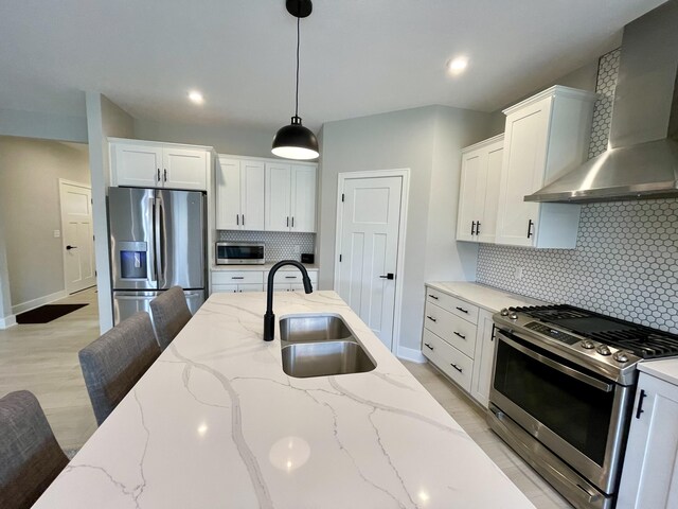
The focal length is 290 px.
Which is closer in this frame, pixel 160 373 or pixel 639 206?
pixel 160 373

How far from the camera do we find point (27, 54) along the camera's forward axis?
2.26m

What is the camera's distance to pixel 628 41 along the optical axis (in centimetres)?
175

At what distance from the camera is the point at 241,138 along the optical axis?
3.96 m

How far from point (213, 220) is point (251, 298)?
183cm

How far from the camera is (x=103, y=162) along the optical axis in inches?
118

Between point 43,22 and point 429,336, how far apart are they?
153 inches

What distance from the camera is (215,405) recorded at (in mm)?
874

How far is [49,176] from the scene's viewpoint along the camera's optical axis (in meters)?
4.70

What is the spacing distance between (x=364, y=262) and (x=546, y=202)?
1.83 metres

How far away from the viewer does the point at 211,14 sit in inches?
69.7

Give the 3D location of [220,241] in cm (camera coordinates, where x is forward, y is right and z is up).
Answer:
(395, -161, 18)

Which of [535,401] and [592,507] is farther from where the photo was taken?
[535,401]

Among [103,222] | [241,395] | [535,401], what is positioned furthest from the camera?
[103,222]

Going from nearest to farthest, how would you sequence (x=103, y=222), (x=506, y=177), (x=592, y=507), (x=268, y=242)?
(x=592, y=507) < (x=506, y=177) < (x=103, y=222) < (x=268, y=242)

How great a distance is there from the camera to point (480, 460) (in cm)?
71

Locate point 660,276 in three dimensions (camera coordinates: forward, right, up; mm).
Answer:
(1674, 1861, -126)

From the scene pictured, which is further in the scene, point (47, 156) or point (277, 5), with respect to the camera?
point (47, 156)

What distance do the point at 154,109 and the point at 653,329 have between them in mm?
4757

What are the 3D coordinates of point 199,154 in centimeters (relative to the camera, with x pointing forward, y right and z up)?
(333, -160, 115)

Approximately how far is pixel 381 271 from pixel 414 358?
40.3 inches

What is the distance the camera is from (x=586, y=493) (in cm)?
147

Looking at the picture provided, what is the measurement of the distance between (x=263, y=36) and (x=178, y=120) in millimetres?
2269
